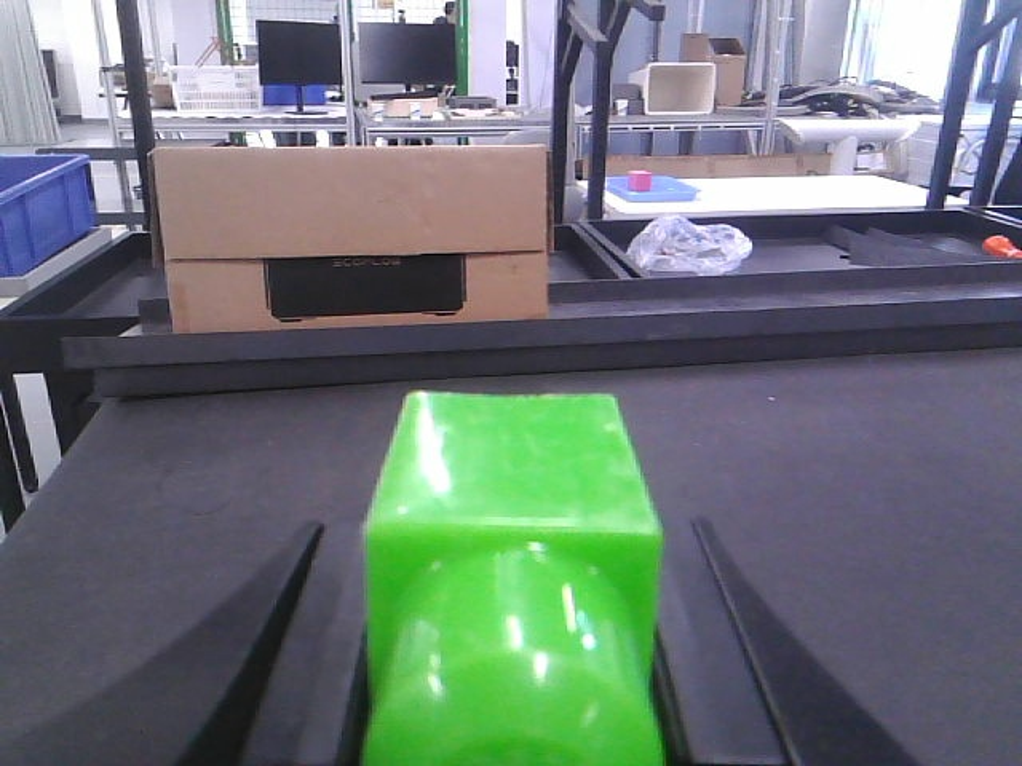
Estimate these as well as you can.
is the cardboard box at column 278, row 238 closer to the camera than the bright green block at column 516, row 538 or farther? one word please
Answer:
Farther.
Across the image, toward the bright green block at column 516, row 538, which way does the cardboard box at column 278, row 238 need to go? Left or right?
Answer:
Right.
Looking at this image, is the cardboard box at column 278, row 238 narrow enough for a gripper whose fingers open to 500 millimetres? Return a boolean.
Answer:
True
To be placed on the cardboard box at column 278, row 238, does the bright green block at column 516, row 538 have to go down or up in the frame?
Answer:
Up.
